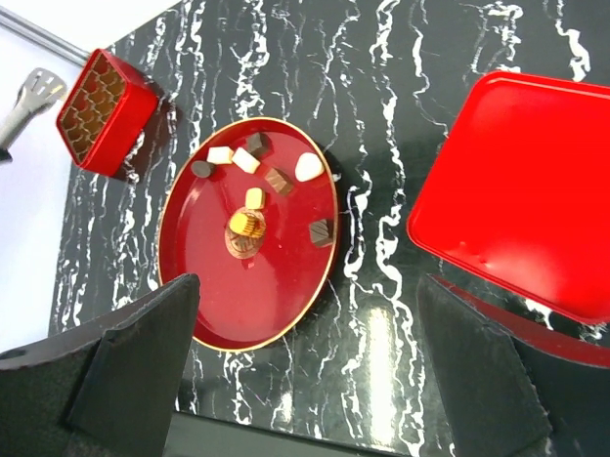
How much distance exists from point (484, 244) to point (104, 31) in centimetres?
88.4

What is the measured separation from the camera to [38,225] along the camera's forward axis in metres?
0.80

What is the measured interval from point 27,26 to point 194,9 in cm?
41.2

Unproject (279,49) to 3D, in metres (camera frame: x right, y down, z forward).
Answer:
(-0.037, -0.256, 0.547)

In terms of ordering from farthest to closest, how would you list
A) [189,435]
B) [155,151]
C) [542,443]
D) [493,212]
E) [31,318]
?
[31,318]
[155,151]
[189,435]
[493,212]
[542,443]

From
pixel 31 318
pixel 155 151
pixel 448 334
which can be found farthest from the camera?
pixel 31 318

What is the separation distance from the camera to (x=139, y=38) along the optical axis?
0.77 meters

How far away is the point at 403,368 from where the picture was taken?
1.215 feet

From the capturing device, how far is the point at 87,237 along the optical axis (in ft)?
2.41

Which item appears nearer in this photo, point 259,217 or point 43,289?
point 259,217

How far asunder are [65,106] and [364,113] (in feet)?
2.11

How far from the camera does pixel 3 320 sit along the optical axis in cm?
73.9

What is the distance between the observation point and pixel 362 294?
0.41 m

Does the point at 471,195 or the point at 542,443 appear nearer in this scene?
the point at 542,443

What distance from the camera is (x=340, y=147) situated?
45.8 cm

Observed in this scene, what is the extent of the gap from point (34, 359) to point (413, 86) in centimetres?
43.1

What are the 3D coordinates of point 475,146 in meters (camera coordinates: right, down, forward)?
(0.166, -0.079, 0.369)

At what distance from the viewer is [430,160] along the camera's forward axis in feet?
1.30

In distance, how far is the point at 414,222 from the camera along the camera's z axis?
385 mm

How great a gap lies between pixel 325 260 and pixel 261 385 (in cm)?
17.1

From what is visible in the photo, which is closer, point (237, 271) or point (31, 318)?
point (237, 271)

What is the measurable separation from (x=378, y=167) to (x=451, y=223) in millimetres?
104

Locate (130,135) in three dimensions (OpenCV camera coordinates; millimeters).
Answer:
(-317, -170, 700)
